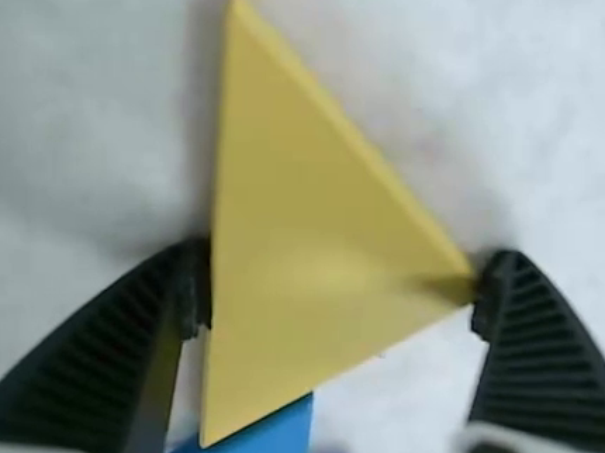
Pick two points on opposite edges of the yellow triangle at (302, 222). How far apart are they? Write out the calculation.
True size ≈ 4.3 cm
Opposite edges: (210, 218), (442, 230)
Size in pixels = √((442 − 210)² + (230 − 218)²) = 232 px
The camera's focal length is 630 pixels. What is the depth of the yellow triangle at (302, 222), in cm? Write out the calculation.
Distance from the camera = focal length × true size ÷ size in pixels = 630 × 4.3 ÷ 232 = 11.7 cm
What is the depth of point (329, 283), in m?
0.12
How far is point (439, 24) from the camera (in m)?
0.10
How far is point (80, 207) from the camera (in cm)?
11.4
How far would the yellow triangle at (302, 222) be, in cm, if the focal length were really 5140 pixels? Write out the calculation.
Distance from the camera = focal length × true size ÷ size in pixels = 5140 × 4.3 ÷ 232 = 95.3 cm
